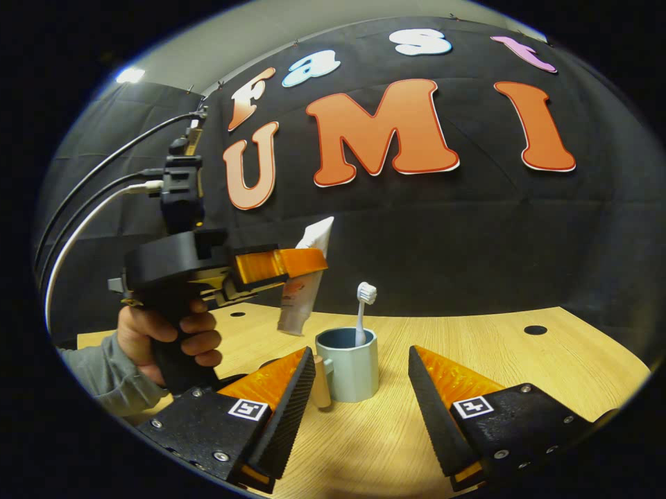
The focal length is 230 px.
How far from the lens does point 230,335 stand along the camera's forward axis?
0.465 metres

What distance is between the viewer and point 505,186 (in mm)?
353

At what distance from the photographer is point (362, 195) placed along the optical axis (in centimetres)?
49.7

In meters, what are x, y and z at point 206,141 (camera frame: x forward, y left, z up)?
(0.681, 0.523, 0.490)

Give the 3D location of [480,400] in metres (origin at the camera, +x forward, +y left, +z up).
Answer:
(0.053, -0.056, -0.069)

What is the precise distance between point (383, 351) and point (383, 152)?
0.467 metres

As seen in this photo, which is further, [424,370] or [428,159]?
[428,159]

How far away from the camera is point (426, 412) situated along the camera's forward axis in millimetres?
77

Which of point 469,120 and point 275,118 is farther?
point 275,118

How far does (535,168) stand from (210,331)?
624 mm

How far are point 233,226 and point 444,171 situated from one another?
2.166 feet

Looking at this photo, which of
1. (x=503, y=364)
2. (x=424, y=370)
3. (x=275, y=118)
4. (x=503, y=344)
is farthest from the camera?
(x=275, y=118)

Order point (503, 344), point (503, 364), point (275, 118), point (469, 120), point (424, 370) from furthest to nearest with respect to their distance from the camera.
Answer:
1. point (275, 118)
2. point (469, 120)
3. point (503, 344)
4. point (503, 364)
5. point (424, 370)

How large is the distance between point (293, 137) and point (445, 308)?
25.40 inches

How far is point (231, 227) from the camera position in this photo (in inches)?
28.07

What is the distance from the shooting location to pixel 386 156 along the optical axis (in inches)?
17.60

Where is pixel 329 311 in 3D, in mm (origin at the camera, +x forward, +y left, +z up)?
(616, 14, -202)

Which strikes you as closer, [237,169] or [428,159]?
[428,159]

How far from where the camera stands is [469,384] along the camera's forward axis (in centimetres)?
7.4

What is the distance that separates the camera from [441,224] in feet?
1.438

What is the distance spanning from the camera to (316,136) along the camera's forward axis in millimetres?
505

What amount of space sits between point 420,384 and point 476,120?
0.555 meters

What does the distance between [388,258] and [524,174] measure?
0.401 m
